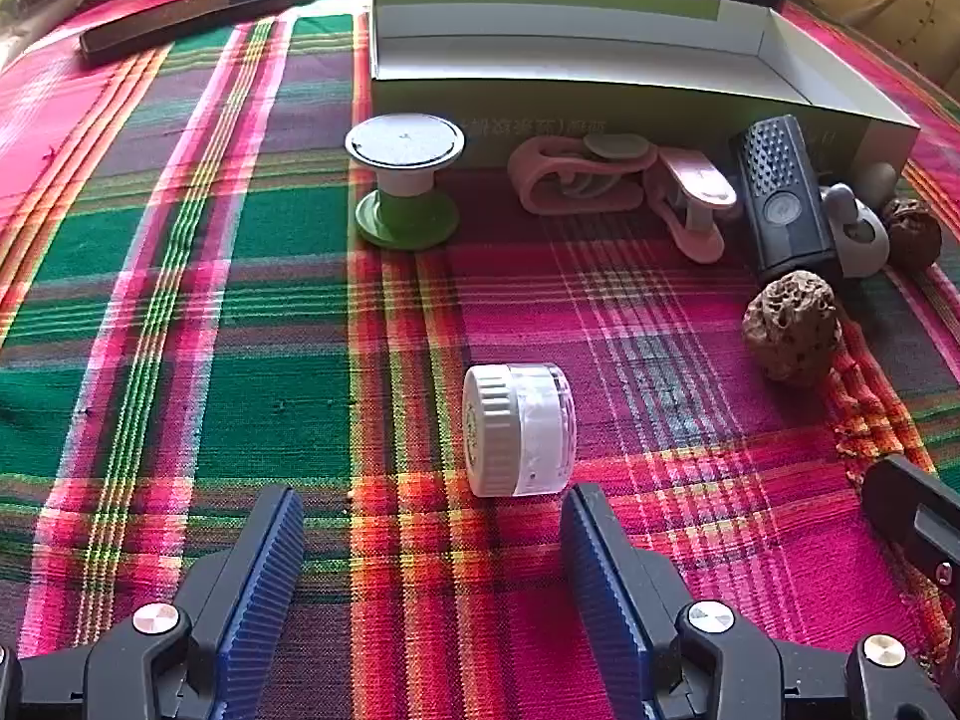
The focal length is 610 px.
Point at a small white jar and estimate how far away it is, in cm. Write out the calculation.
Position in the image: (518, 429)
Edge pixels: (519, 363), (519, 497)
Size in the image = 497 - 363 = 134 px
True size ≈ 2.6 cm
Distance from the camera = focal length × true size / size in the image = 610 × 2.6 / 134 = 11.8 cm
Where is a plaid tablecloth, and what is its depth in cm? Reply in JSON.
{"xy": [132, 364], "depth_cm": 15.4}
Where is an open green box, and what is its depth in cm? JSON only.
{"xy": [630, 66], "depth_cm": 28.5}
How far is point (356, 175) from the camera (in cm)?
21.2
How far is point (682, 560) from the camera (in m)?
0.117
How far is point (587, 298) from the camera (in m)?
0.170
